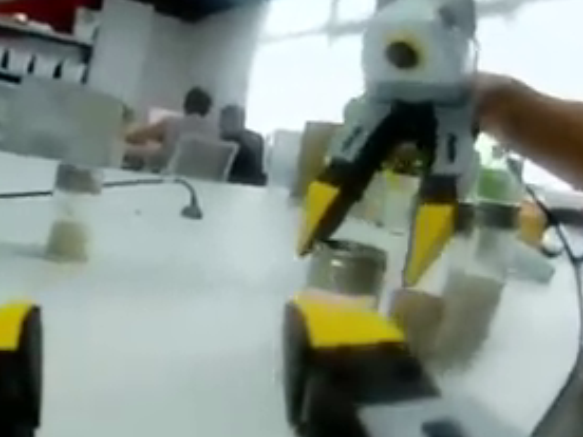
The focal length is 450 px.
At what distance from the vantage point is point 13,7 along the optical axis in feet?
12.843

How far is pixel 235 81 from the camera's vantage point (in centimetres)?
480.4

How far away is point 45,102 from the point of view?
1.500 meters

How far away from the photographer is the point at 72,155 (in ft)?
5.103

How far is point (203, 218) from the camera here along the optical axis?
0.774m

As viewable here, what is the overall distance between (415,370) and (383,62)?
0.256m

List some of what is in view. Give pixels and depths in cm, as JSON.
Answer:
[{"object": "small bottle", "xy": [74, 216], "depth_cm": 37.7}]

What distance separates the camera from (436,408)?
75 mm

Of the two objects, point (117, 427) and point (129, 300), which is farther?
point (129, 300)

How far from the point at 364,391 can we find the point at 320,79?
13.119 ft

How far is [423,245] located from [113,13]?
18.301 feet

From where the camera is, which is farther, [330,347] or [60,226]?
[60,226]

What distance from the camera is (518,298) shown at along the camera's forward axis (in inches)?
22.45

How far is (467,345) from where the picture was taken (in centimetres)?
38.3

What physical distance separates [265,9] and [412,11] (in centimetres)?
471.6

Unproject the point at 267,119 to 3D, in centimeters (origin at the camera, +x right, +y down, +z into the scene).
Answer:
(-23.8, -99.4, 438.0)

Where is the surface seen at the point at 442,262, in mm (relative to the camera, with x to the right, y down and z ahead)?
(119, 39, 333)

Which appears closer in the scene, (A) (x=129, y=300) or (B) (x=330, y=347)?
(B) (x=330, y=347)
